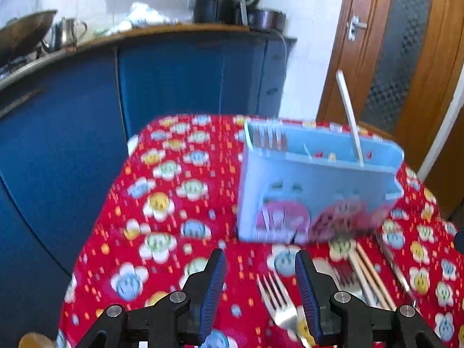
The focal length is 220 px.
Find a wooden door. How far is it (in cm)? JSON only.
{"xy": [403, 43], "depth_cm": 89.4}
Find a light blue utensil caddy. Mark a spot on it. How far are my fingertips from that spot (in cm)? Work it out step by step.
Where the fingertips would meet: at (262, 255), depth ≈ 13.1 cm
Light blue utensil caddy: at (317, 182), depth ≈ 18.3 cm
Forward = object depth - fingertip depth = 18.3 - 13.1 = 5.2 cm
Right of the fingertips ≈ 4.7 cm
Down from the fingertips ≈ -4.8 cm
Total distance = √(forward² + right² + down²) = √(5.2² + 4.7² + (-4.8)²) = 8.5 cm
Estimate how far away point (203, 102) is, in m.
0.787
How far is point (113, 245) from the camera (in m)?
0.196
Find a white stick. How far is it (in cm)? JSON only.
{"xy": [347, 110], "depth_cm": 21.7}
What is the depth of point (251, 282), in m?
0.196
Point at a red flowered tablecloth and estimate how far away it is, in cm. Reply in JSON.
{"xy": [153, 204], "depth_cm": 25.1}
